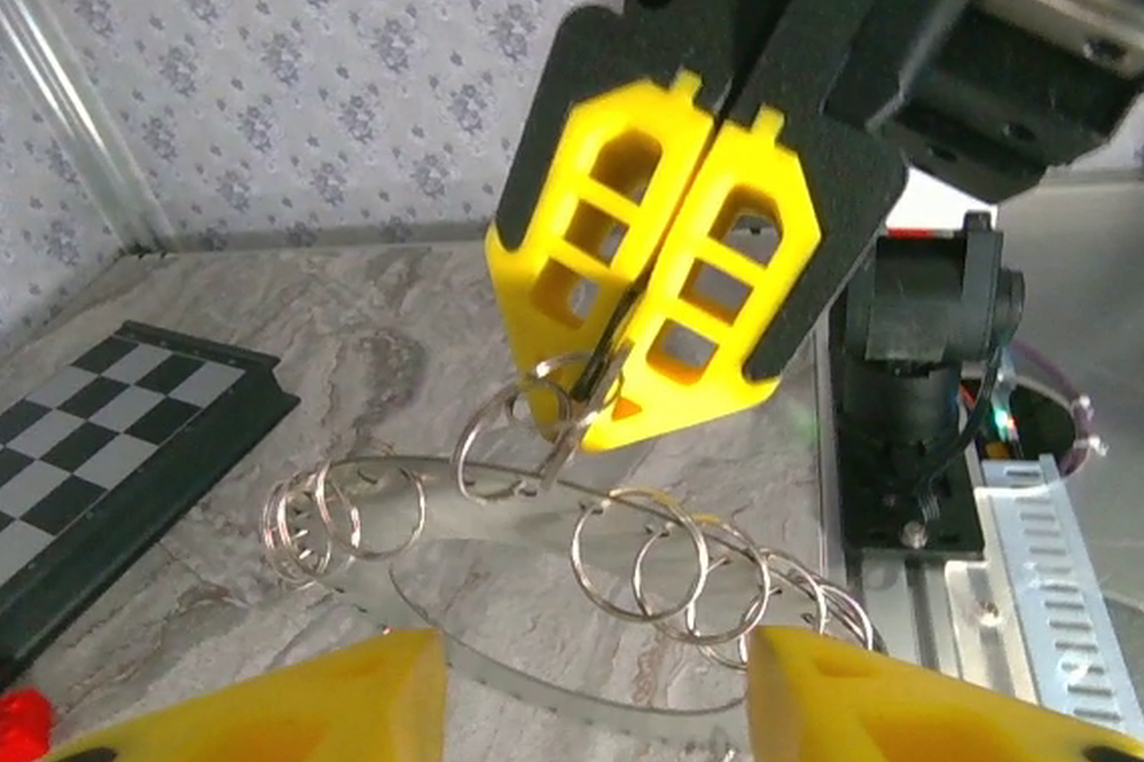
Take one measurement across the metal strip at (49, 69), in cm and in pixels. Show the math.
Actual span ≈ 5.5 cm
Edge pixels: (25, 84), (76, 55)
Span in pixels = √((76 − 25)² + (84 − 55)²) = 59 px
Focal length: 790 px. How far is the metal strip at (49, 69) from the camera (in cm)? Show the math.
Depth = focal length × actual span ÷ span in pixels = 790 × 5.5 ÷ 59 = 73.6 cm
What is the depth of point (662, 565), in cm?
43.3
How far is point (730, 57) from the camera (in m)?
0.107
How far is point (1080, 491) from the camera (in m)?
0.427
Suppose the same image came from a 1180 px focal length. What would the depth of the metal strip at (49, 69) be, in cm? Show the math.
Depth = focal length × actual span ÷ span in pixels = 1180 × 5.5 ÷ 59 = 110.0 cm
